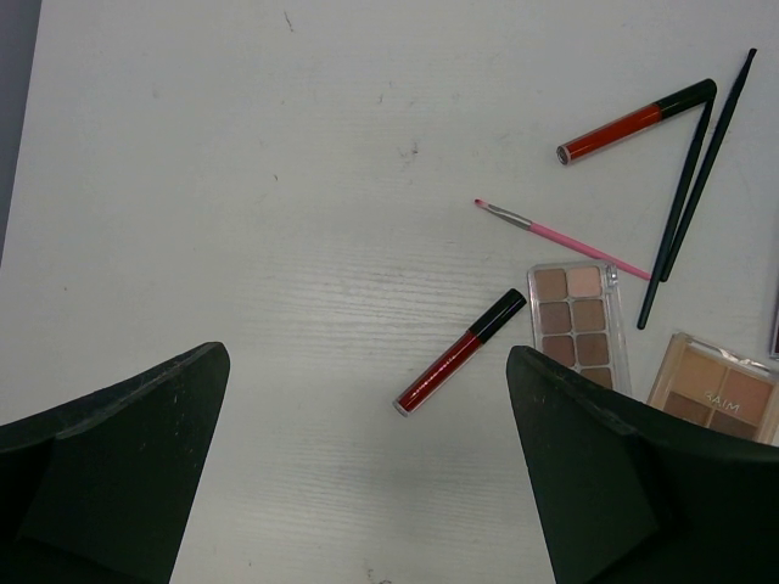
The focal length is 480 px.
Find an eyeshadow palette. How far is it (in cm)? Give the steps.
Location: (575, 297)
Opposite edges: (535, 335), (621, 326)
Size in pixels = √((621 − 535)² + (335 − 326)²) = 86 px
True size ≈ 5.2 cm
Depth = focal length × true size / size in pixels = 480 × 5.2 / 86 = 29.0 cm
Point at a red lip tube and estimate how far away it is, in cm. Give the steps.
Location: (506, 307)
Opposite edges: (398, 411), (520, 294)
Size in pixels = √((520 − 398)² + (411 − 294)²) = 169 px
True size ≈ 10.3 cm
Depth = focal length × true size / size in pixels = 480 × 10.3 / 169 = 29.3 cm
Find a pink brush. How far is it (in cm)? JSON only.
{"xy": [506, 215], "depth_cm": 30.4}
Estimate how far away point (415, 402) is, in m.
0.290
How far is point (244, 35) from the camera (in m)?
0.339
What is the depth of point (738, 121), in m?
0.301
